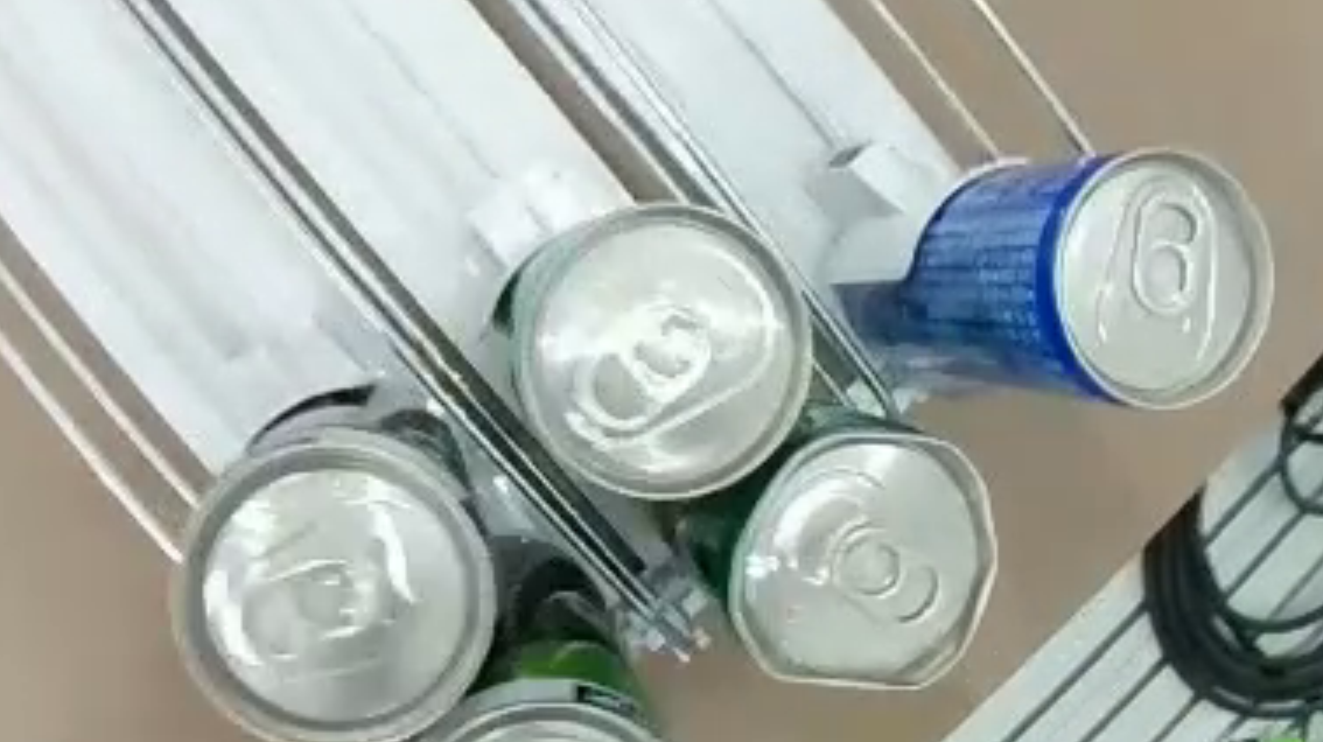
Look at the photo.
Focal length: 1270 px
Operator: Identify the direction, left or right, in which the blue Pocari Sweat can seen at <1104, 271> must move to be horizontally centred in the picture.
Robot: left
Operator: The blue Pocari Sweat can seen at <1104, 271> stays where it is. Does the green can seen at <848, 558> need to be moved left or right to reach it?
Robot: right
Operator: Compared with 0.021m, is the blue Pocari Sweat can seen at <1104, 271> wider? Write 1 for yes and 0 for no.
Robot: 1
